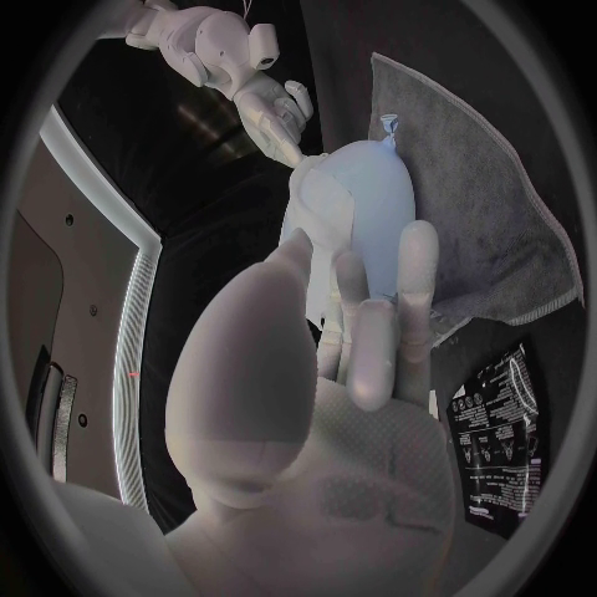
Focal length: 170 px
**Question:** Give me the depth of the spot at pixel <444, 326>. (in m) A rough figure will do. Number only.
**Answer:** 0.16

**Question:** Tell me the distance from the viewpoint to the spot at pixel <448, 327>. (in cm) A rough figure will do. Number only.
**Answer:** 15

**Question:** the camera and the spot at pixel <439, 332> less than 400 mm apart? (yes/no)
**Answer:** yes

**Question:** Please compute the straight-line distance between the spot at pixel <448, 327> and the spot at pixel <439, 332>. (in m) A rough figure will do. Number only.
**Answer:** 0.02

